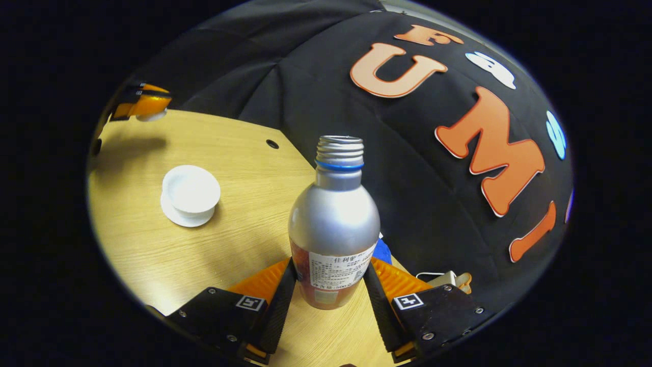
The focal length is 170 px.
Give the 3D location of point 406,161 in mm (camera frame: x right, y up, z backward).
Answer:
(228, 84, -424)

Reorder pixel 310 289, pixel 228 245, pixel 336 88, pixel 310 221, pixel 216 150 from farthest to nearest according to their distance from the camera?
pixel 336 88
pixel 216 150
pixel 228 245
pixel 310 289
pixel 310 221

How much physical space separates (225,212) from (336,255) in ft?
0.810

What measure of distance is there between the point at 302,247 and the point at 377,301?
67 mm

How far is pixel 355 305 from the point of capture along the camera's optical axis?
0.257m

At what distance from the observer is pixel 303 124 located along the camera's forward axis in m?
0.582

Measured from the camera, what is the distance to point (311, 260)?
91 mm

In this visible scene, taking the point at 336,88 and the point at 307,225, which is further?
the point at 336,88

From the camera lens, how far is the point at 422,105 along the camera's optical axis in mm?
356

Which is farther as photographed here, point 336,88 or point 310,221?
point 336,88

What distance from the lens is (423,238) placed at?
1.415 feet

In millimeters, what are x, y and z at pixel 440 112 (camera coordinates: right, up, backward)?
(320, 240, -332)

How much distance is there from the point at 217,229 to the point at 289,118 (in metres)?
0.573

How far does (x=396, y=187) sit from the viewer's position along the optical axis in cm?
45.6

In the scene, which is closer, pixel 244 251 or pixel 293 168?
pixel 244 251

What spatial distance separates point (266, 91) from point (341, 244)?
0.768 metres

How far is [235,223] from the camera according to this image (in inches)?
9.66

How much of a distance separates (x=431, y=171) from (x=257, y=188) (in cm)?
45.3

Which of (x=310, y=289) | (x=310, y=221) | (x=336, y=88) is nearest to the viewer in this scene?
(x=310, y=221)

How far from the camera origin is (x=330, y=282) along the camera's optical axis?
98 mm

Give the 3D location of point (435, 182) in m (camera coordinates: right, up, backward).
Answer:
(0.302, 0.017, -0.385)

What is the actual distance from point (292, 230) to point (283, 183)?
0.351 metres

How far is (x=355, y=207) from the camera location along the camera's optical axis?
8.8 cm
